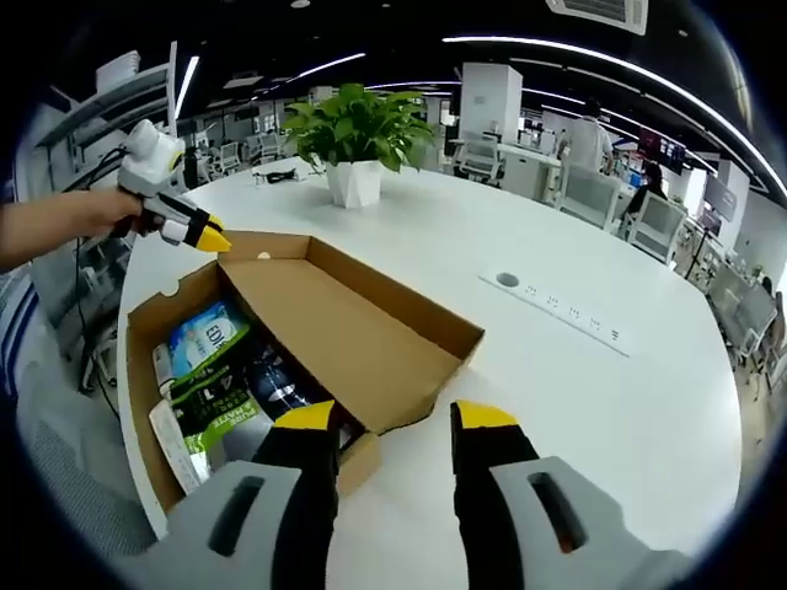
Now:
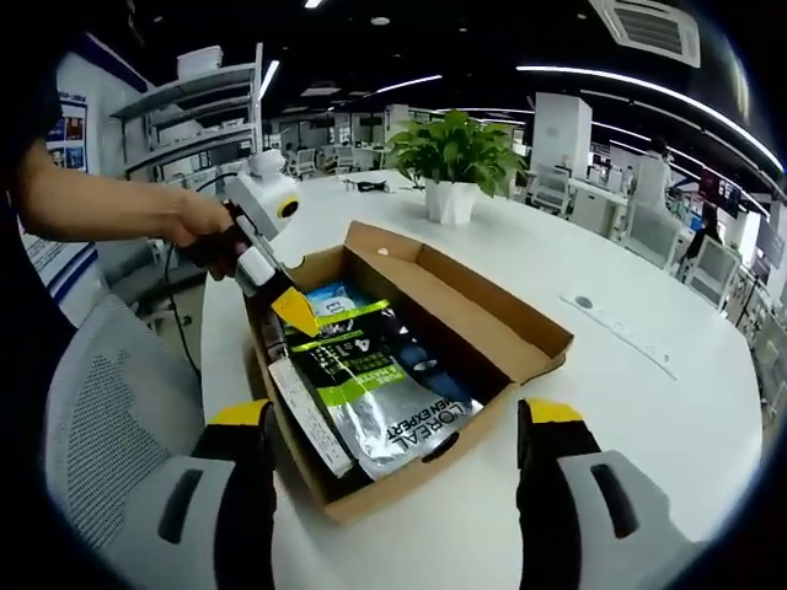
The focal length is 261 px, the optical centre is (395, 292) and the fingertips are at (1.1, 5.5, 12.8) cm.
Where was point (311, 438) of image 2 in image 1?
[185, 490]
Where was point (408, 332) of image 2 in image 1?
[270, 357]
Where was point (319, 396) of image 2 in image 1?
[186, 445]
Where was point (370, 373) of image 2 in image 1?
[226, 414]
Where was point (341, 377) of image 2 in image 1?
[204, 423]
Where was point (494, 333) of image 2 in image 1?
[385, 336]
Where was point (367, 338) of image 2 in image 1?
[230, 374]
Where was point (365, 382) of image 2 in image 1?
[220, 426]
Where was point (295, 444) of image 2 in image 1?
[169, 499]
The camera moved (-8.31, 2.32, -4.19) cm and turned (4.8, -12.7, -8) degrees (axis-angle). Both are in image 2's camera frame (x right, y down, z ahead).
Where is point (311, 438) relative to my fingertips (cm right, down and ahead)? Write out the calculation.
Same point in image 1: (185, 490)
Lens distortion: too large to triangulate
Depth by eye ≈ 15.6 cm
Right of the camera ≈ -5.9 cm
Down from the camera ≈ 10.3 cm
Offset = (right, down, depth) − fingertips = (-5.9, 10.3, 15.6) − (1.1, 5.5, 12.8) = (-7.0, 4.8, 2.8) cm
Between the fingers? no
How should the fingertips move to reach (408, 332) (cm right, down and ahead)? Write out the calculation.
Same point in image 1: (270, 357)
Lens distortion: too large to triangulate
Depth by eye ≈ 26.2 cm
Right of the camera = (x − centre x) × depth / focal length = (408 − 395) × 26.2 / 261 = 1.3 cm
Down from the camera = (y − centre y) × depth / focal length = (332 − 292) × 26.2 / 261 = 4.0 cm
Offset = (right, down, depth) − fingertips = (1.3, 4.0, 26.2) − (1.1, 5.5, 12.8) = (0.2, -1.5, 13.4) cm
Between the fingers? no
